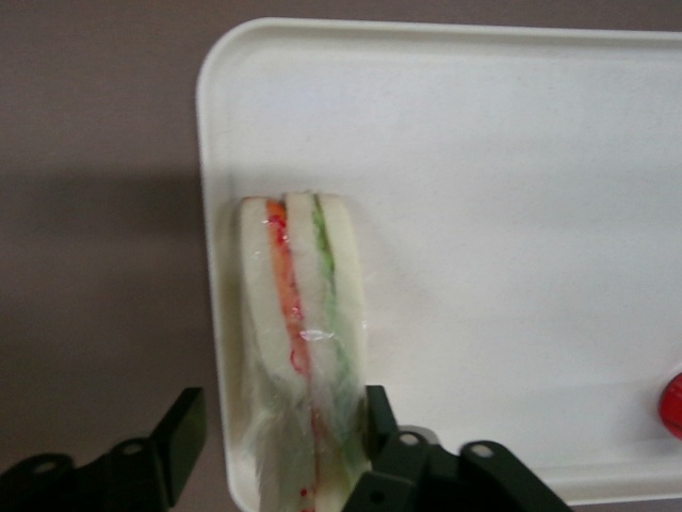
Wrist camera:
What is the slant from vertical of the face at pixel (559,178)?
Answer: 90°
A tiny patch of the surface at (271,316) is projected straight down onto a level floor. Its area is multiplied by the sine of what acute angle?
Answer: 53°
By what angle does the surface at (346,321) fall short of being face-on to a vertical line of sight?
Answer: 44°
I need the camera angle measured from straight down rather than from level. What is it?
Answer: 15°
